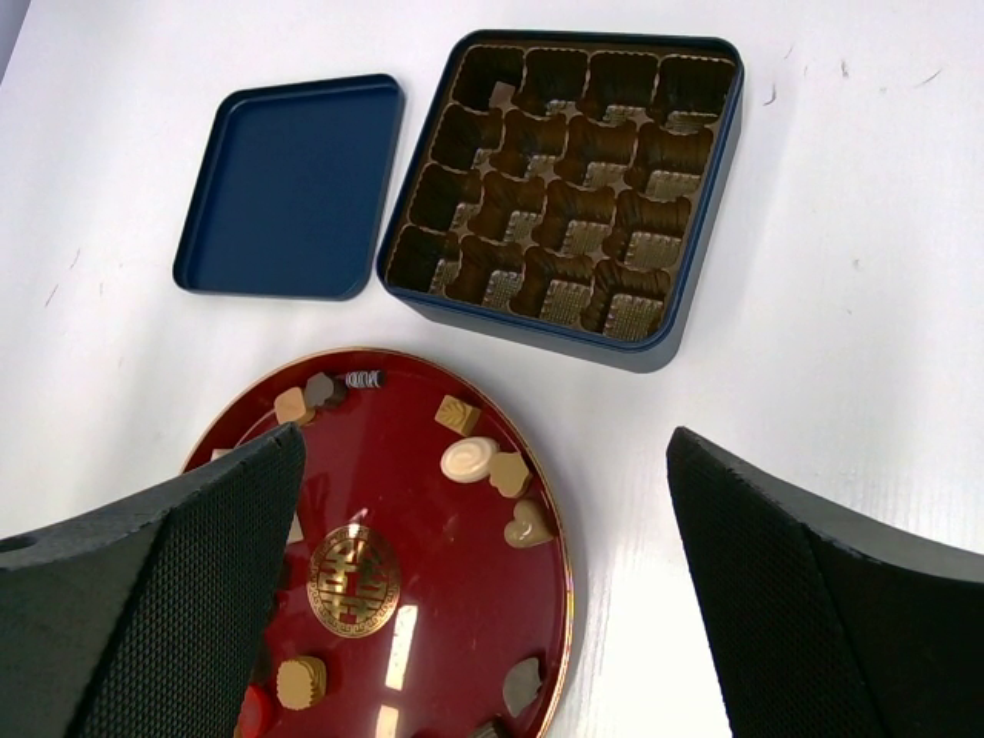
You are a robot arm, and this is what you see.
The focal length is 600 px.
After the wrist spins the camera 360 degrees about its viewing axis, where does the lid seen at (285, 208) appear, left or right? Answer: left
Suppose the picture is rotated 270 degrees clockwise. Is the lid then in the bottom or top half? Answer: bottom
